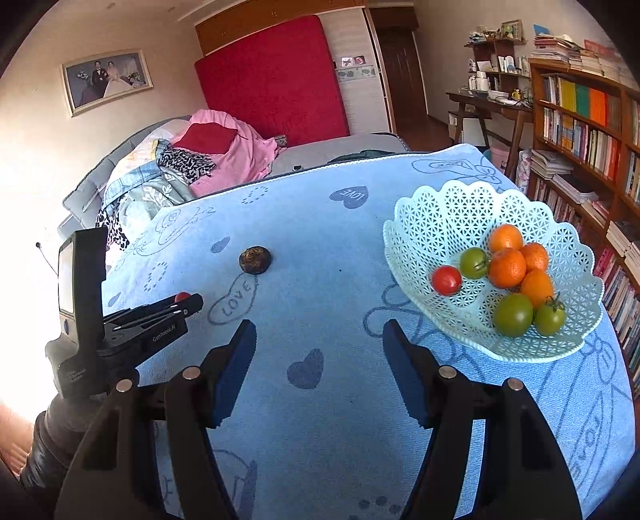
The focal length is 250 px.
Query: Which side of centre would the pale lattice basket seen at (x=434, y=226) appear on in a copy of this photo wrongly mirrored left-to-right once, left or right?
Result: left
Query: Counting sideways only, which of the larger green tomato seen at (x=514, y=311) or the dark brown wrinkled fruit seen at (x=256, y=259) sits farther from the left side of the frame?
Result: the larger green tomato
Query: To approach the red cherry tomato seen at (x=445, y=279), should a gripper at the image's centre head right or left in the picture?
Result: right
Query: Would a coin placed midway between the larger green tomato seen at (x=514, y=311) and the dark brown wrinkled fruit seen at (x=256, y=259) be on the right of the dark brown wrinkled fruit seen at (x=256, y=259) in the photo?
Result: yes
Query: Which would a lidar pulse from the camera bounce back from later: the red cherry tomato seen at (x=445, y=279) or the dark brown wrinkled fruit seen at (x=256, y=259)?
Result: the dark brown wrinkled fruit
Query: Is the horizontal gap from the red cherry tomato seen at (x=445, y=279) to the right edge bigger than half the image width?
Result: no
